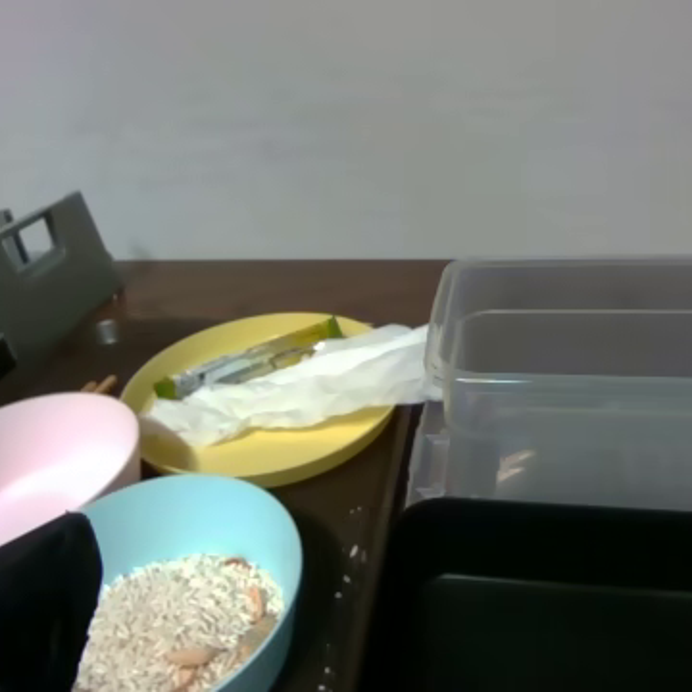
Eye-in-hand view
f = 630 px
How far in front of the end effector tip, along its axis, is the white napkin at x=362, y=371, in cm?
27.4 cm along the approach axis.
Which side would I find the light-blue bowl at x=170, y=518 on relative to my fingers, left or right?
My answer: left.
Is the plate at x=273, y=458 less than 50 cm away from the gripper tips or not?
Yes
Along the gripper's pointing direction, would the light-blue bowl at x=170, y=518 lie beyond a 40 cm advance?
No
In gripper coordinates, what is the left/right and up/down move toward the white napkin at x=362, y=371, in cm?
Move 2.4 cm to the left and 10.6 cm down.
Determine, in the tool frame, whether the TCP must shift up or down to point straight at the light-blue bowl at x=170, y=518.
Shift down.
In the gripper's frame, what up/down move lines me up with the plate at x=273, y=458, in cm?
The gripper's vertical error to the plate at x=273, y=458, expressed in its own frame, is 14.5 cm down.
